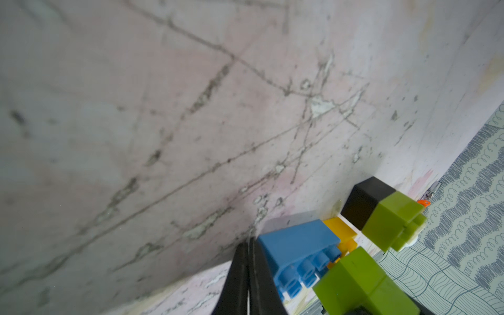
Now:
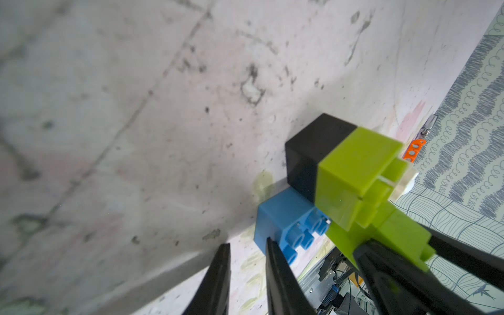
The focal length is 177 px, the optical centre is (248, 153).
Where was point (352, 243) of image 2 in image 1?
moved
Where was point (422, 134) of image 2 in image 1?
[427, 196]
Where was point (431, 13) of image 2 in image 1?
[446, 116]
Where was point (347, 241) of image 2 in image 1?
moved
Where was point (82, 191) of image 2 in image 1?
[292, 193]
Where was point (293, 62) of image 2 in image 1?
[374, 145]
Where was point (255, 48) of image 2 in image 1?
[364, 139]
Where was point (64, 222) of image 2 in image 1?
[280, 205]
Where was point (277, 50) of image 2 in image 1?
[371, 140]
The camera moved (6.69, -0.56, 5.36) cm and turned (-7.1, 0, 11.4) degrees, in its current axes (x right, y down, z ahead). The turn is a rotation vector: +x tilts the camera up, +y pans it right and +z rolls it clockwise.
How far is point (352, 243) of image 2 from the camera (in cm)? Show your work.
Match in image 1: it moved, so can't triangulate
Estimated depth ≈ 10.8 cm
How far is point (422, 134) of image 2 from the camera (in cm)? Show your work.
Match in image 1: (427, 196)
Lens distortion: small
Without the rotation = (427, 196) rotated by (7.1, 0, -11.4) degrees = (428, 138)
Parallax in x = 428 - 422 = 6 px, too small to triangulate
Estimated depth ≈ 38.1 cm
